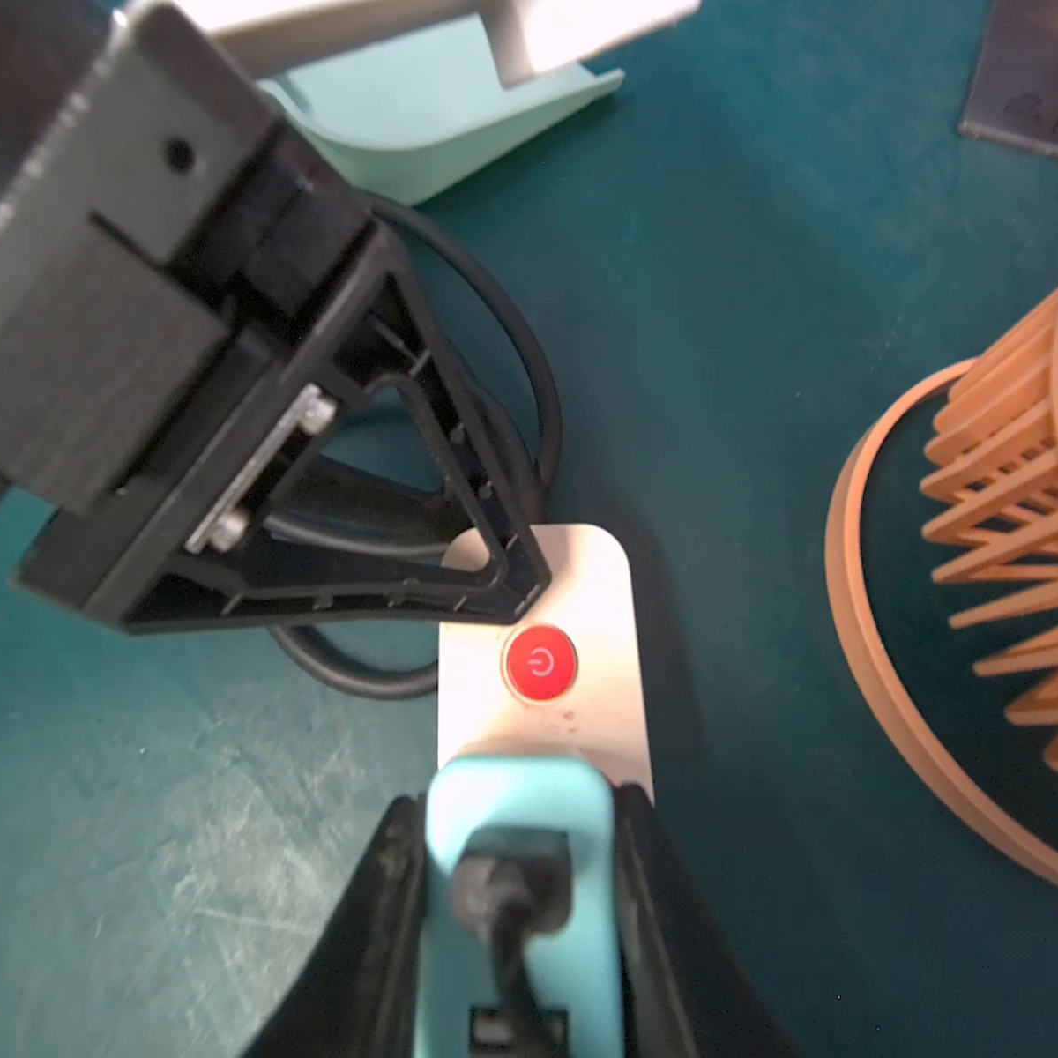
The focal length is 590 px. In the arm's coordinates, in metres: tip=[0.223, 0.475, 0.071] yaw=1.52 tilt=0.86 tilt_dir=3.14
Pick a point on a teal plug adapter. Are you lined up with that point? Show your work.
Teal plug adapter: pixel (518, 783)
Where the gripper would land if lowered straight down: (526, 845)
Offset right in the image ≈ 0.000 m
Offset up in the image ≈ 0.009 m
Image right, in the arm's axes = (cos(yaw), sin(yaw)) = (cos(1.52), sin(1.52)) = (0.051, 0.999)
Image up, in the arm's axes = (-sin(yaw), cos(yaw)) = (-0.999, 0.051)
Move = offset right × image right + offset up × image up = 0.000 × (0.051, 0.999) + 0.009 × (-0.999, 0.051) = (-0.009, 0.000) m
New position = tip + move = (0.223, 0.475) + (-0.009, 0.000) = (0.214, 0.475) m
Length of the move = √((-0.009)² + 0.000²) = 0.009 m
Lined up (within 0.02 m)? 0.009 < 0.02, so yes
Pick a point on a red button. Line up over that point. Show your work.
Red button: pixel (540, 661)
Where the gripper would land if lowered straight down: (526, 845)
Offset right in the image ≈ 0.003 m
Offset up in the image ≈ 0.032 m
Image right, in the arm's axes = (cos(yaw), sin(yaw)) = (cos(1.52), sin(1.52)) = (0.051, 0.999)
Image up, in the arm's axes = (-sin(yaw), cos(yaw)) = (-0.999, 0.051)
Move = offset right × image right + offset up × image up = 0.003 × (0.051, 0.999) + 0.032 × (-0.999, 0.051) = (-0.032, 0.005) m
New position = tip + move = (0.223, 0.475) + (-0.032, 0.005) = (0.191, 0.480) m
Length of the move = √((-0.032)² + 0.005²) = 0.032 m
Already lined up (within 0.02 m)? 0.032 ≥ 0.02, so no
